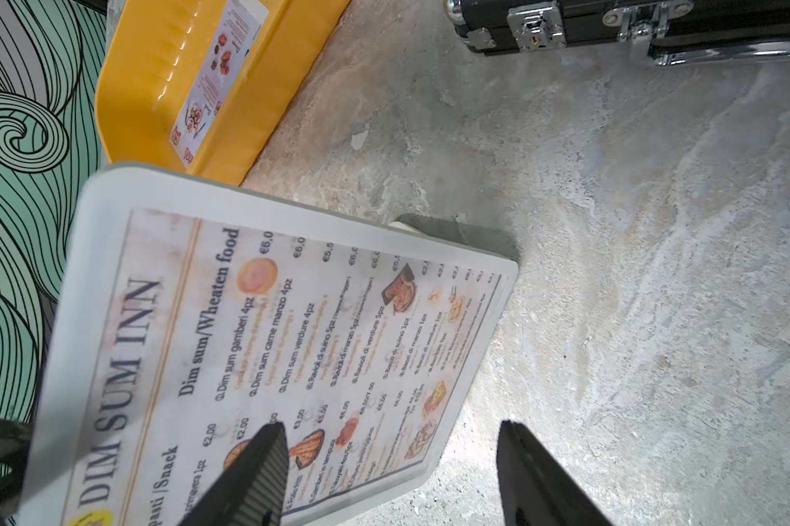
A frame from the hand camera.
**Advance the TCP 1.1 inches along its approach direction: would it remain short of the white DIM SUM INN menu at <258, 326>?**
yes

**how much left or right till im lined up with the white DIM SUM INN menu at <258, 326>
Report lengths in inches. Just the number. Use signs: + is right.**
-1.9

